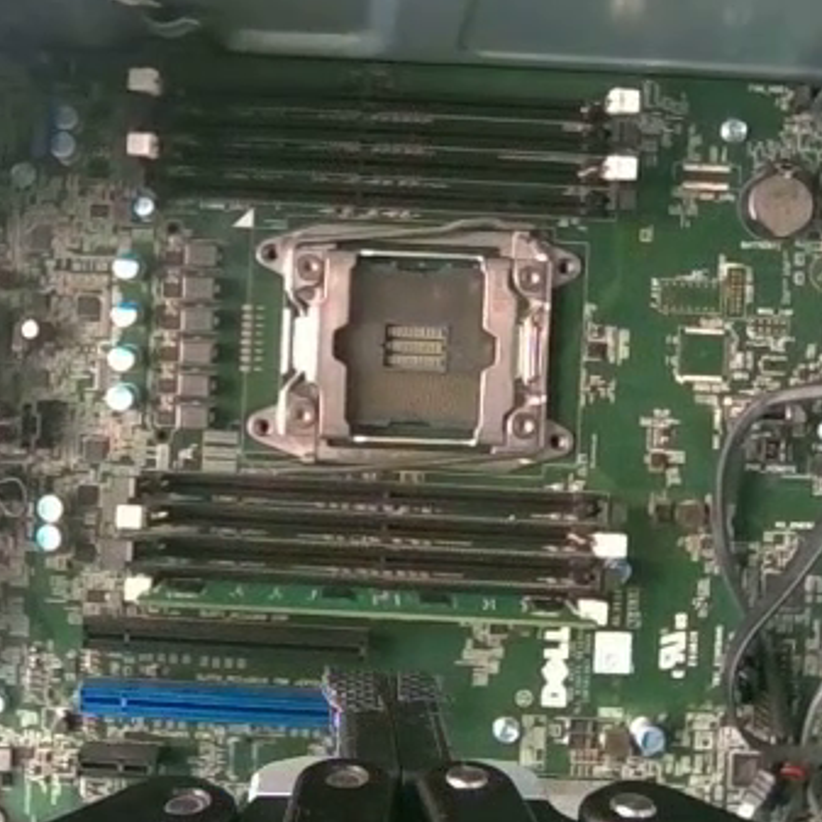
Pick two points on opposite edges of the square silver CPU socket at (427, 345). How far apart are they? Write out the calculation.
Actual size ≈ 8.3 cm
Opposite edges: (284, 342), (547, 349)
Size in pixels = √((547 − 284)² + (349 − 342)²) = 263 px
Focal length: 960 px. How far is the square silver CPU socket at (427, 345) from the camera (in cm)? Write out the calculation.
Depth = focal length × actual size ÷ size in pixels = 960 × 8.3 ÷ 263 = 30.3 cm
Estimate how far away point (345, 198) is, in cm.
30.9
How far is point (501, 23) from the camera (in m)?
0.275
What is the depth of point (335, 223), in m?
0.310
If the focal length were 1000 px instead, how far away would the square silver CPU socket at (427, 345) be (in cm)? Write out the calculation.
Depth = focal length × actual size ÷ size in pixels = 1000 × 8.3 ÷ 263 = 31.6 cm
